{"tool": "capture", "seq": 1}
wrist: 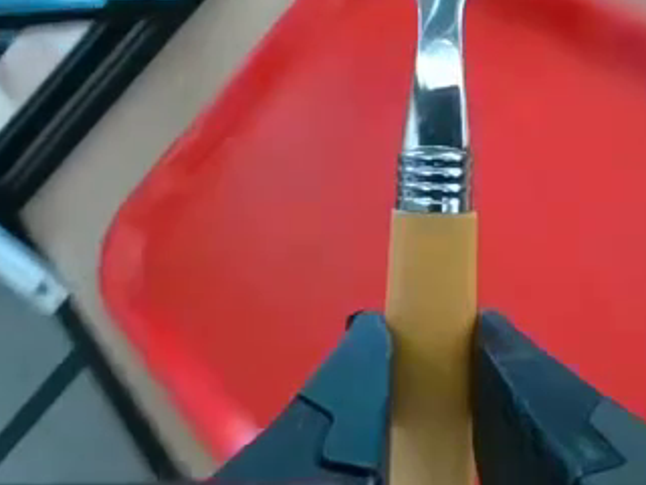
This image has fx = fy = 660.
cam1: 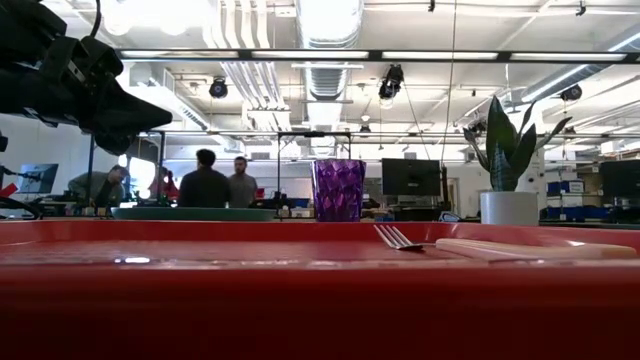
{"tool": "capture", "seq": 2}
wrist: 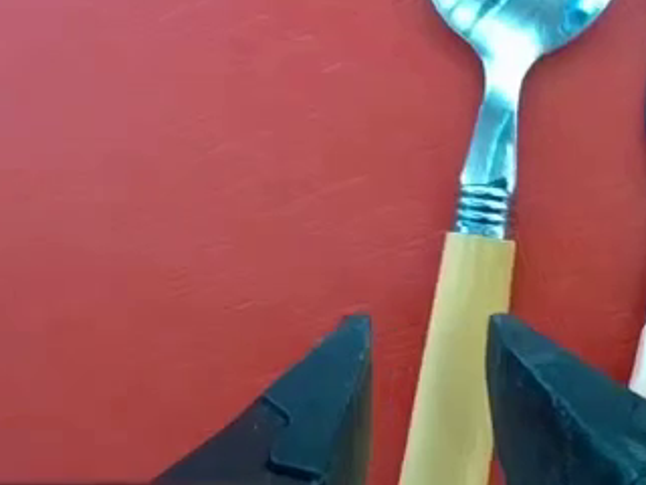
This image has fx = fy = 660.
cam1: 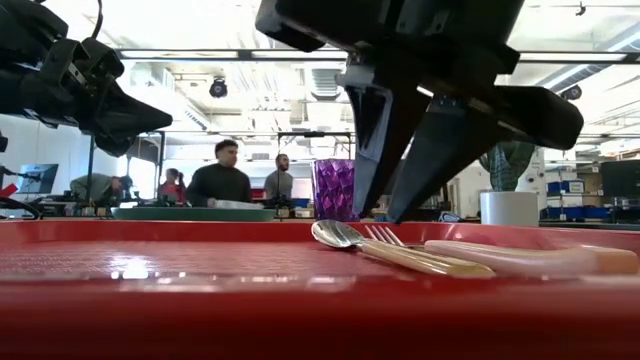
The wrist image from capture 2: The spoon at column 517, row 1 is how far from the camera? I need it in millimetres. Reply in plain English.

Roughly 127 millimeters.

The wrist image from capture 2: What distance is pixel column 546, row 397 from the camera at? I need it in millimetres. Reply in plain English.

Estimated at 75 millimeters.

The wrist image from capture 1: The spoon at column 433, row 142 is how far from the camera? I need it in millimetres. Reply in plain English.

About 103 millimeters.

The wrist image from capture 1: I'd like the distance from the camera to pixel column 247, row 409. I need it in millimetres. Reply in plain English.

I'd estimate 456 millimeters.

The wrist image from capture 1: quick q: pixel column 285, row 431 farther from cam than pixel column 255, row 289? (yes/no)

no

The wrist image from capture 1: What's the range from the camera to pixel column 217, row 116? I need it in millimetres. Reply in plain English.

Approximately 550 millimeters.

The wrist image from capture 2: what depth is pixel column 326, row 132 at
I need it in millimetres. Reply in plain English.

It's about 139 millimeters away.

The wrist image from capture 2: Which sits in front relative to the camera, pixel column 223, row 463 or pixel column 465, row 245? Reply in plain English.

Pixel column 223, row 463 is the nearer one.

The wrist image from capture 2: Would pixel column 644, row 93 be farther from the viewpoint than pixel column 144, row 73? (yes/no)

no

